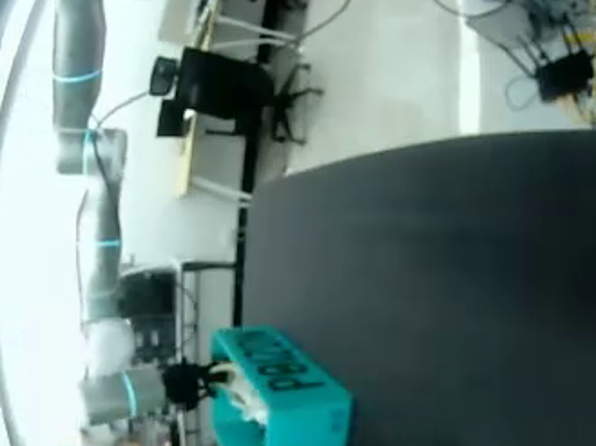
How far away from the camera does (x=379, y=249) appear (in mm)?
578

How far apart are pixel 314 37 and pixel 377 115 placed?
1223 millimetres

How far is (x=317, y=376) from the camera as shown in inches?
26.23

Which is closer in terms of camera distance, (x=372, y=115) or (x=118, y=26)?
(x=372, y=115)

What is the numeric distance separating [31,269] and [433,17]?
10.946 ft

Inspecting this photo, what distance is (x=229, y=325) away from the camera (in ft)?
11.33

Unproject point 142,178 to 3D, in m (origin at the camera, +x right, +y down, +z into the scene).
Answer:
(-1.322, -0.431, 3.099)

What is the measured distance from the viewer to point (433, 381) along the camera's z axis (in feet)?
1.44

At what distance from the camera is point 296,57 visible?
2955 mm

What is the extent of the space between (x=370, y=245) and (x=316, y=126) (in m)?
2.03

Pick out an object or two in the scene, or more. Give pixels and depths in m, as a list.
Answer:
- teal shoebox (283, 432): 0.538 m

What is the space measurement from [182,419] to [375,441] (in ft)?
9.57

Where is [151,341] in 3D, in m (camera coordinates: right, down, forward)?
(-1.183, 0.892, 2.784)

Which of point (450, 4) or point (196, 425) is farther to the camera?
point (196, 425)

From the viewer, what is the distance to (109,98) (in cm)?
300.3

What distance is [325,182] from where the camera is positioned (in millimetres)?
759

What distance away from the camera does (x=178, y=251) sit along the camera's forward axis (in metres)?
3.23

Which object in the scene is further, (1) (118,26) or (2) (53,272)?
(1) (118,26)
